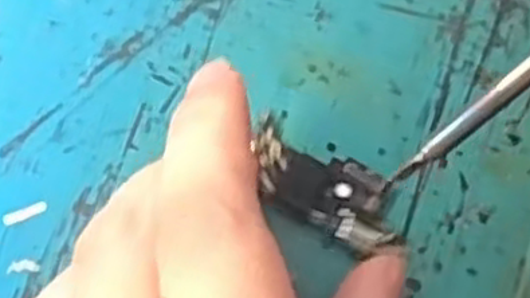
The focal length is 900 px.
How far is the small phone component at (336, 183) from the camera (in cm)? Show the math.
Endpoints: (253, 152), (399, 236)
Actual span ≈ 3.9 cm
Span in the image = √((399 − 253)² + (236 − 152)²) = 168 px
Distance = focal length × actual span ÷ span in the image = 900 × 3.9 ÷ 168 = 20.9 cm
